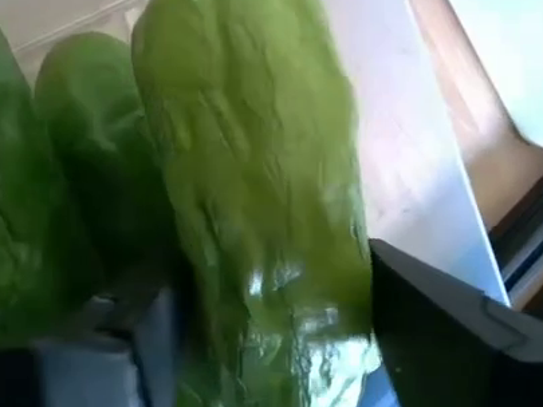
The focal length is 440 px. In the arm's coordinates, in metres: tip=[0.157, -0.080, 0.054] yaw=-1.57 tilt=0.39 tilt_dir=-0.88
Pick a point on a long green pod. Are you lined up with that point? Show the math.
Long green pod: pixel (255, 202)
Going straight down, the gripper lands at: (282, 263)
Gap right in the image ≈ -0.015 m
Gap up in the image ≈ 0.019 m
Image right, in the arm's axes = (cos(yaw), sin(yaw)) = (cos(-1.57), sin(-1.57)) = (0.001, -1.000)
Image up, in the arm's axes = (-sin(yaw), cos(yaw)) = (1.000, 0.001)
Move = gap right × image right + gap up × image up = -0.015 × (0.001, -1.000) + 0.019 × (1.000, 0.001) = (0.019, 0.015) m
Goal = tip + move = (0.157, -0.080) + (0.019, 0.015) = (0.176, -0.065) m
Distance to move = √(0.019² + 0.015²) = 0.024 m
Lined up (within 0.02 m)? 0.024 ≥ 0.02, so no
